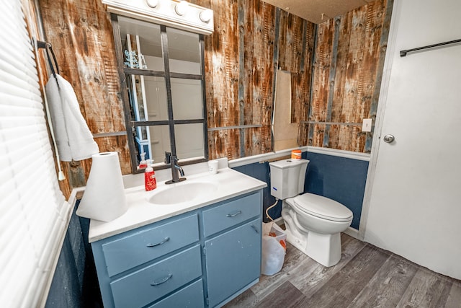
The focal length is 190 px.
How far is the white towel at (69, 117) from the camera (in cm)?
86.4
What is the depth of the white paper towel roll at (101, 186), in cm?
88.7
